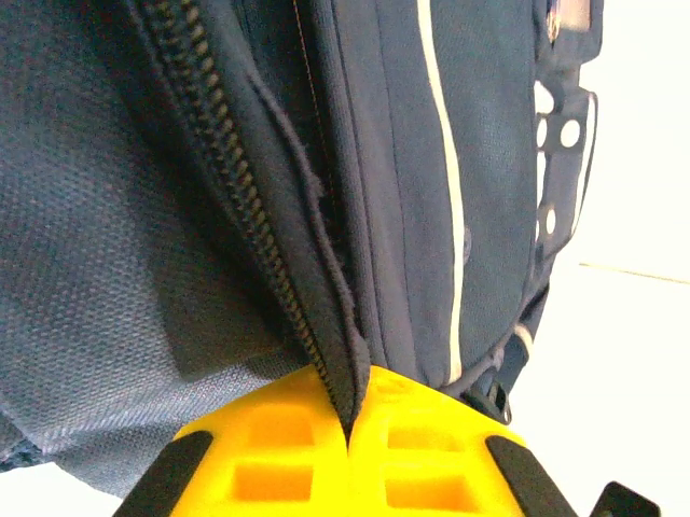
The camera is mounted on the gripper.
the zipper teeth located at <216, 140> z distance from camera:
0.065 m
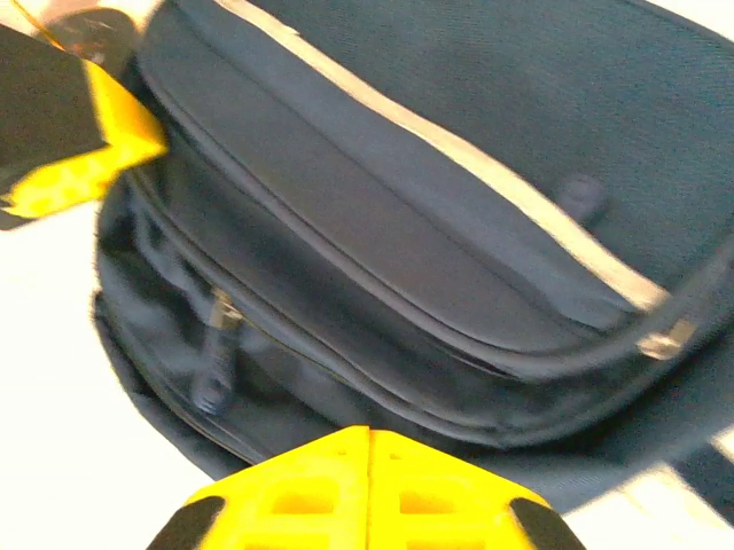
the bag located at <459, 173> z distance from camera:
0.152 m
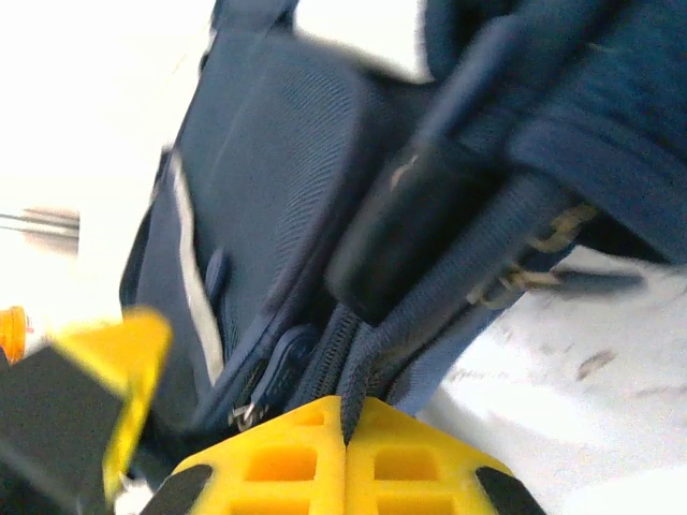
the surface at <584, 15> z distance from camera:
0.069 m
